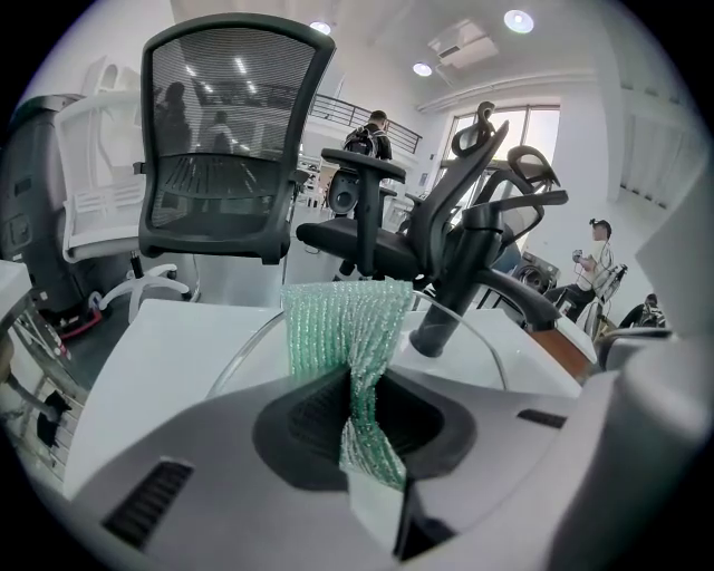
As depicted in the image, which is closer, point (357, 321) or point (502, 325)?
point (357, 321)

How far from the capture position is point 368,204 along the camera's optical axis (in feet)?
1.440

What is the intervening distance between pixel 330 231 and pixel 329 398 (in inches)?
20.99

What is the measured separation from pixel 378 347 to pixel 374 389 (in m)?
0.028

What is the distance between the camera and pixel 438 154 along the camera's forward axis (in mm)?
4213

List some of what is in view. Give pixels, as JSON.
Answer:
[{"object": "green mesh scrubber", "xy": [340, 323]}]

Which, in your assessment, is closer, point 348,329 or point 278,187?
point 348,329

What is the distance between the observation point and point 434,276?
1.908ft

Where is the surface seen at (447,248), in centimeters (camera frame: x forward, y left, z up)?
(81.2, -47.9, 18.5)

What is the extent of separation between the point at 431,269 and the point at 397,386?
531 mm

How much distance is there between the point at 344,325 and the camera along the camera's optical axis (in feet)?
0.326

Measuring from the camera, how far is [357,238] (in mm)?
494

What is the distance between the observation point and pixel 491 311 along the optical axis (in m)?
0.346

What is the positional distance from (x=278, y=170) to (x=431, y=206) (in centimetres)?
52.0

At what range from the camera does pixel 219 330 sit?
5.33 inches

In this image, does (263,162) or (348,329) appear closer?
(348,329)

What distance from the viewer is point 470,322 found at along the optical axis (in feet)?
0.921

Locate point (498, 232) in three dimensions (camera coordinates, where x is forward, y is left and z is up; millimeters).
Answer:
(131, -137, 49)
